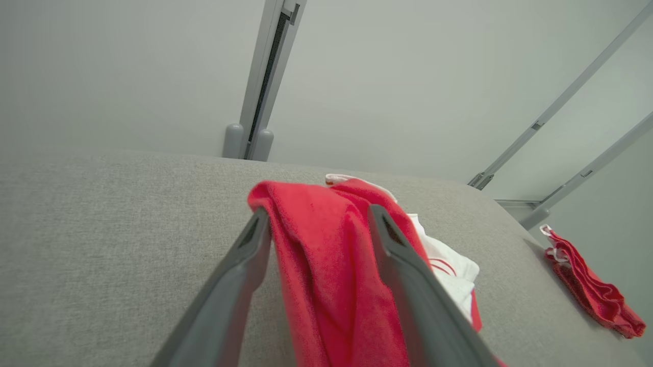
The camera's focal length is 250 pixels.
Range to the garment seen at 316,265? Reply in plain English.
Estimated at 108 mm.
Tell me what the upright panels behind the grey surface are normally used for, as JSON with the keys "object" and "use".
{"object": "upright panels", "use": "dividing or enclosing a space"}
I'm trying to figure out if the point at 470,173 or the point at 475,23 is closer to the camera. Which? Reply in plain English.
I'd say the point at 475,23.
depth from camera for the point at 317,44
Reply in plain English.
Approximately 500 mm.
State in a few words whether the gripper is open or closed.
Partly open, around some cloth
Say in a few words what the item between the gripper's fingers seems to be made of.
Soft fabric
